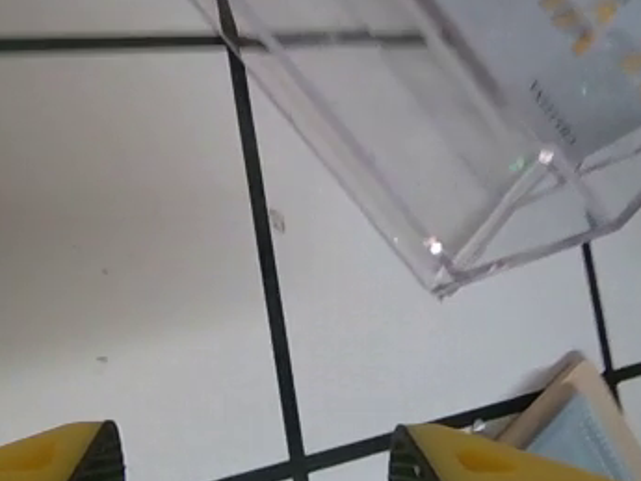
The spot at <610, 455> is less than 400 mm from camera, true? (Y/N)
Y
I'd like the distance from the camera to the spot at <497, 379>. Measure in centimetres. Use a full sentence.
Relative to the camera, the spot at <497, 379> sits at a depth of 19.9 cm.
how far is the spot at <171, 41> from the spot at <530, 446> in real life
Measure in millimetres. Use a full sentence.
The straight-line distance between the spot at <530, 446> and the spot at <171, 41> is 135 mm.
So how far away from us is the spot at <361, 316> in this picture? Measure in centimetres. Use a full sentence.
Measured from the camera, the spot at <361, 316> is 18.1 cm away.
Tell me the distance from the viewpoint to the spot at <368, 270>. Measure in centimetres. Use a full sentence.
Seen from the camera, the spot at <368, 270> lies at a depth of 18.3 cm.
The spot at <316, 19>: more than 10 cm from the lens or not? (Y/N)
Y
